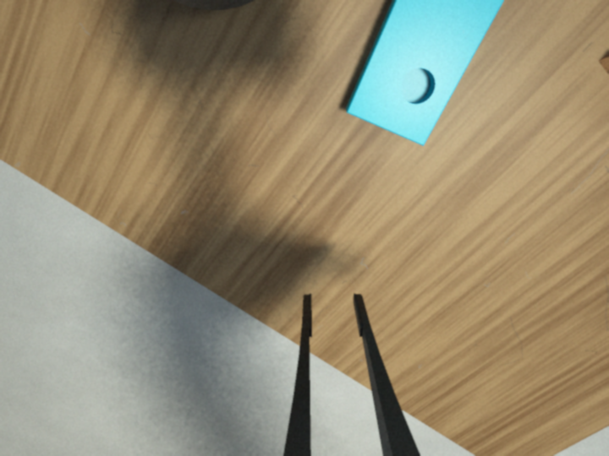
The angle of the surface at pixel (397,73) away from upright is 90°.
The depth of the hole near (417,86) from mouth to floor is 8mm.
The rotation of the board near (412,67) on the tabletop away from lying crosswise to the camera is 68°.
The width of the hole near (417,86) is 14mm.
